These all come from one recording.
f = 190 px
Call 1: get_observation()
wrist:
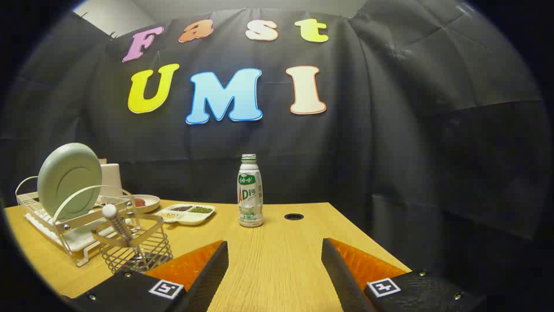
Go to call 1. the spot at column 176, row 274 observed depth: 8 cm
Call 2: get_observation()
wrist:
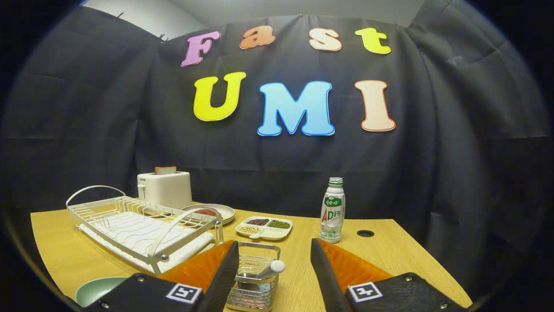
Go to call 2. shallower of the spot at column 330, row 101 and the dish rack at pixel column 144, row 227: the dish rack at pixel column 144, row 227
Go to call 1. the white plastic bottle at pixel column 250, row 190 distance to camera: 43 cm
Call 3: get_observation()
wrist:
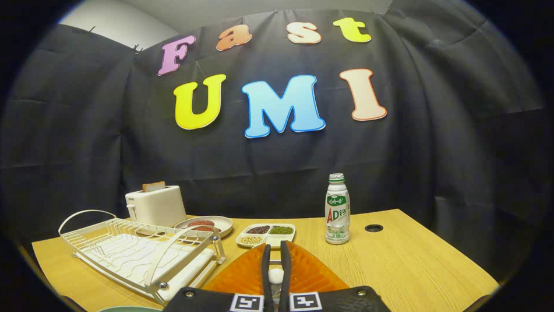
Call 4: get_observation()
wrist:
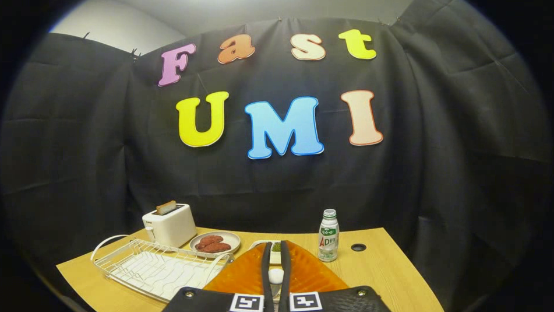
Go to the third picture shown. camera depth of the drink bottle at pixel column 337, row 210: 40 cm
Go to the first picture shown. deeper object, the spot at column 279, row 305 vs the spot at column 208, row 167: the spot at column 208, row 167
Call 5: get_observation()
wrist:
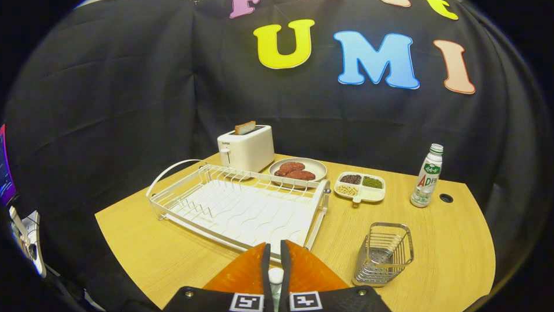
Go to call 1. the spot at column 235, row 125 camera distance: 78 cm
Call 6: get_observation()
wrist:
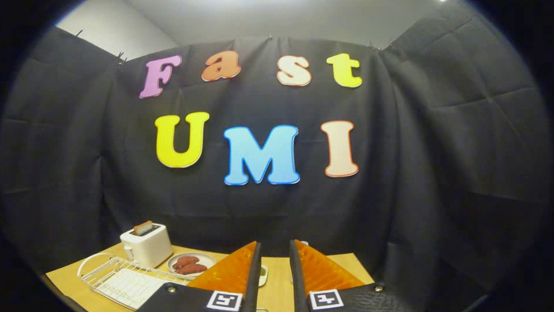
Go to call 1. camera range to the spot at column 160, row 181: 73 cm
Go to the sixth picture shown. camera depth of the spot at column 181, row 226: 80 cm
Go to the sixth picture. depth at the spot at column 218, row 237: 81 cm
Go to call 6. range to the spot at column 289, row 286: 49 cm
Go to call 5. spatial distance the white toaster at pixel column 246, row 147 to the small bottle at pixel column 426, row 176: 54 cm
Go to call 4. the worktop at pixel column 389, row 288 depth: 29 cm
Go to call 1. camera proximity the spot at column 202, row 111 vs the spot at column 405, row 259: the spot at column 405, row 259
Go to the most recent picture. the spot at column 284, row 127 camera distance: 86 cm
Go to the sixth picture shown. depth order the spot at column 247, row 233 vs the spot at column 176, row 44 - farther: the spot at column 176, row 44
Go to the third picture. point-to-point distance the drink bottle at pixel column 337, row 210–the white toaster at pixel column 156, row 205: 55 cm
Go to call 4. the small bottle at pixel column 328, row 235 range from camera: 48 cm
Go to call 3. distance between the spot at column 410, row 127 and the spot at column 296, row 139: 51 cm
